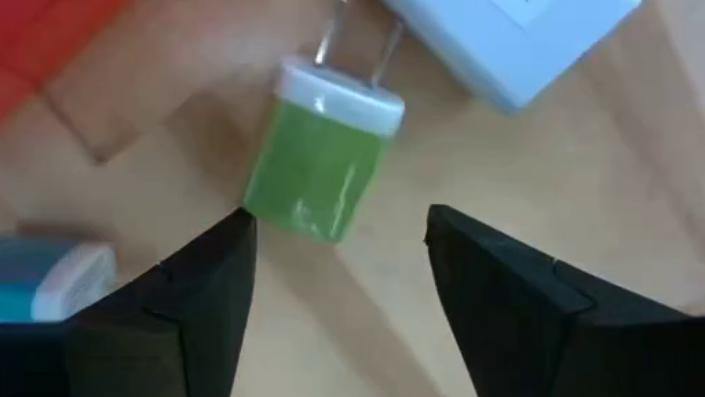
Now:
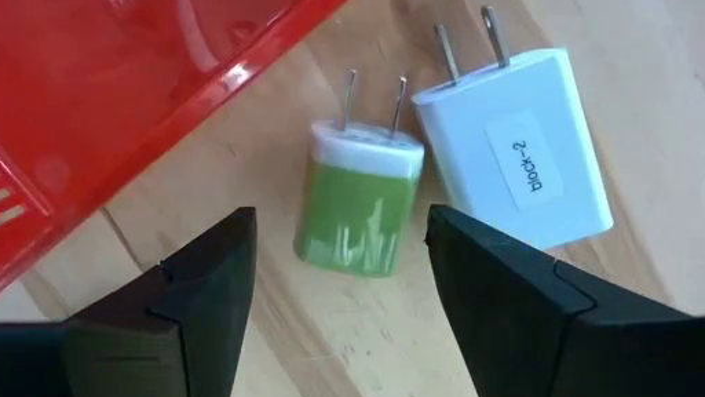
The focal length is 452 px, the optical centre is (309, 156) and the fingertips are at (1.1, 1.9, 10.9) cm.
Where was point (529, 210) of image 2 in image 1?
[530, 24]
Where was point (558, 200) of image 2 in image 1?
[565, 1]
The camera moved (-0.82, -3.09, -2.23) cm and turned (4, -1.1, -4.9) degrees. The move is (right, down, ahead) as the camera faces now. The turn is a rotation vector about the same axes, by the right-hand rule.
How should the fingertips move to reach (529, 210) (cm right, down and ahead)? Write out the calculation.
Same point in image 1: (530, 24)
Lens distortion: small
With the camera's turn undone = (530, 24) rotated by (-4, 1.1, 4.9) degrees = (546, 76)
Disparity in y = 76 - 210 = -134 px
Pixels from centre = 76 - 156 = -80 px
Depth = (focal length * move down - pixels from centre * move ahead) / disparity = (452 * (-3.09) - (-80) * (-2.23)) / (-134) = (-1396.68 - 178.4) / (-134) = -1575.08 / (-134) = 11.8 cm
Right of the camera = (x - centre x) * depth / focal length = (529 - 309) * 11.8 / 452 = 5.7 cm
Down from the camera = (y - centre y) * depth / focal length = (210 - 156) * 11.8 / 452 = 1.4 cm
Offset = (right, down, depth) - fingertips = (5.7, 1.4, 11.8) - (1.1, 1.9, 10.9) = (4.6, -0.5, 0.9) cm
Between the fingers? maybe
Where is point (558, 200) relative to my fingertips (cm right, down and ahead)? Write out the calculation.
Same point in image 1: (565, 1)
Lens distortion: small
With the camera's turn undone = (565, 1) rotated by (-4, 1.1, 4.9) degrees = (582, 56)
Disparity in y = 56 - 200 = -144 px
Pixels from centre = 56 - 156 = -100 px
Depth = (focal length * move down - pixels from centre * move ahead) / disparity = (452 * (-3.09) - (-100) * (-2.23)) / (-144) = (-1396.68 - 223) / (-144) = -1619.68 / (-144) = 11.2 cm
Right of the camera = (x - centre x) * depth / focal length = (558 - 309) * 11.2 / 452 = 6.2 cm
Down from the camera = (y - centre y) * depth / focal length = (200 - 156) * 11.2 / 452 = 1.1 cm
Offset = (right, down, depth) - fingertips = (6.2, 1.1, 11.2) - (1.1, 1.9, 10.9) = (5.1, -0.8, 0.3) cm
Between the fingers? no
